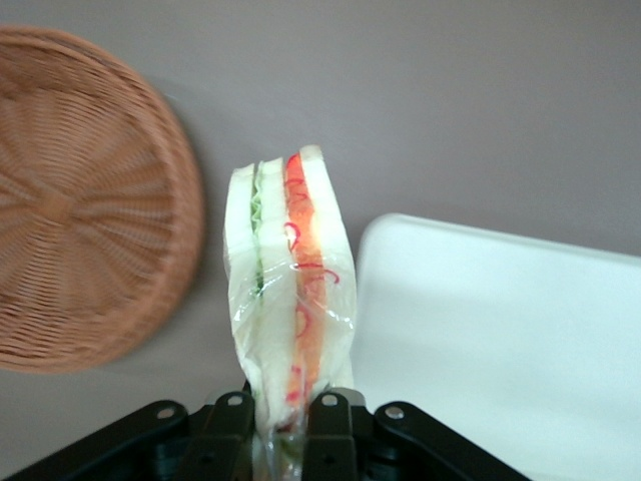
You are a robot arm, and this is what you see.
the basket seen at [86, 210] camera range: 369 mm
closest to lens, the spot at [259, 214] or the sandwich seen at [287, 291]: the sandwich seen at [287, 291]
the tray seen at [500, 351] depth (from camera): 399 mm
